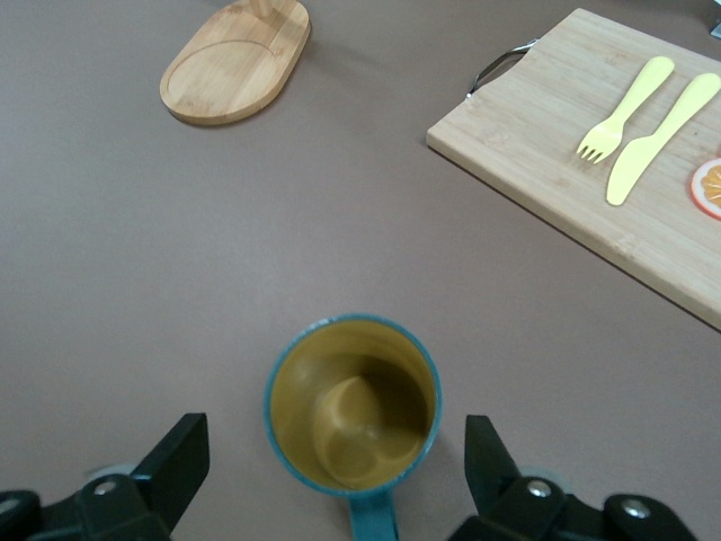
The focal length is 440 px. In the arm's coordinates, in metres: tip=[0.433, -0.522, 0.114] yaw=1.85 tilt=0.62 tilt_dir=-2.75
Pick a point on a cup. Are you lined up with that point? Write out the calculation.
Cup: pixel (353, 406)
Going straight down, the gripper lands at: (365, 475)
Gap right in the picture: about -0.008 m
Gap up in the picture: about 0.043 m
Picture right, in the arm's axes = (cos(yaw), sin(yaw)) = (cos(1.85), sin(1.85)) = (-0.276, 0.961)
Picture up, in the arm's axes = (-sin(yaw), cos(yaw)) = (-0.961, -0.276)
Move = gap right * picture right + gap up * picture up = -0.008 * (-0.276, 0.961) + 0.043 * (-0.961, -0.276) = (-0.039, -0.020) m
Target = tip + move = (0.433, -0.522) + (-0.039, -0.020) = (0.394, -0.542) m
Distance to move = sqrt((-0.039)^2 + (-0.020)^2) = 0.044 m
Lined up (within 0.02 m)? 0.044 >= 0.02, so no
